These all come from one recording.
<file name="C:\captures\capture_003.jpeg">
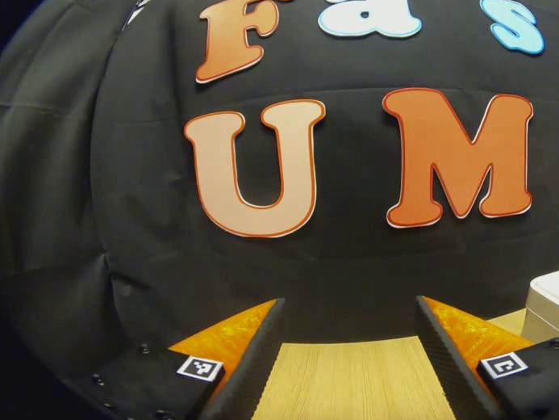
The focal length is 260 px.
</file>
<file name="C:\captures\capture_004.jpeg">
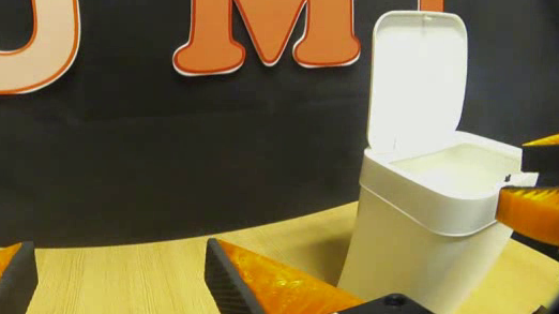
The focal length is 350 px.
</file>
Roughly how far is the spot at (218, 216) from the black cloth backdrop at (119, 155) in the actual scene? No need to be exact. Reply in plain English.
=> roughly 27cm
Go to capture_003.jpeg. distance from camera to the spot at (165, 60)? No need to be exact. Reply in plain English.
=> I'd say 62cm.
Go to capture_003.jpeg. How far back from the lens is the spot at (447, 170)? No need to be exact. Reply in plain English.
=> About 49cm from the camera.
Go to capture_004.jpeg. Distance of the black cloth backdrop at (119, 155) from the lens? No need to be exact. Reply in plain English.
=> The camera is 57cm from the black cloth backdrop at (119, 155).
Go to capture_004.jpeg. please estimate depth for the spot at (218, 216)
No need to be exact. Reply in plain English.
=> It's 73cm away.
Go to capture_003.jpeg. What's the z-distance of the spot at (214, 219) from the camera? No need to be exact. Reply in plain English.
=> It's 65cm away.
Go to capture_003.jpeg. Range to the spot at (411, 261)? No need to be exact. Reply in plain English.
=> Somewhere near 55cm.
